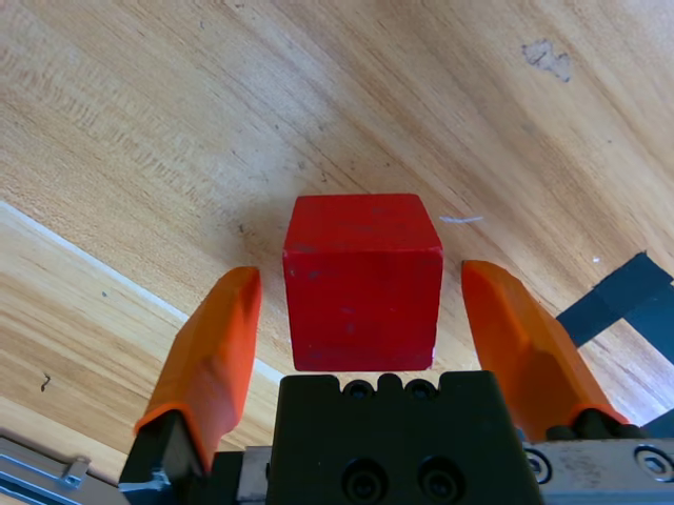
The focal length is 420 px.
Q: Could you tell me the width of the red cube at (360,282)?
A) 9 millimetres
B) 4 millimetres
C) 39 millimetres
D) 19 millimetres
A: C) 39 millimetres
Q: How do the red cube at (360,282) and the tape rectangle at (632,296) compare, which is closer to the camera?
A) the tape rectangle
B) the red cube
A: B) the red cube
